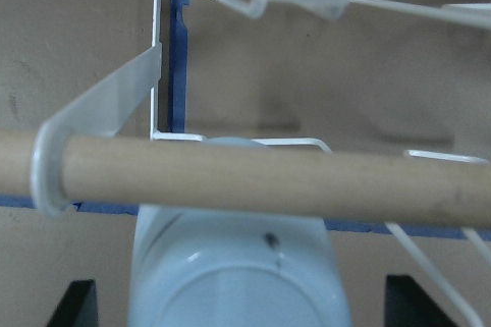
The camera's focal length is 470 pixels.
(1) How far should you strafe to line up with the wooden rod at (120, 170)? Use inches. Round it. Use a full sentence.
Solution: Measured sideways from the fingers, the position of the wooden rod at (120, 170) is 1 inch to the left.
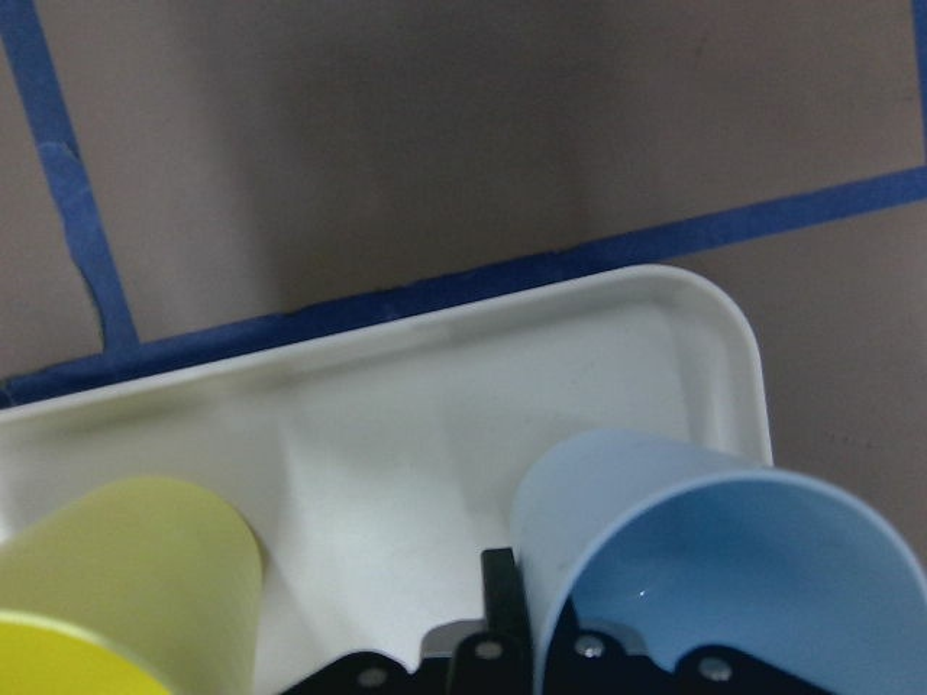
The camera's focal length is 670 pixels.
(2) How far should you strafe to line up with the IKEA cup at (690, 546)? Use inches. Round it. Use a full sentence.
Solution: Measured sideways from the fingers, the position of the IKEA cup at (690, 546) is 2 inches to the right.
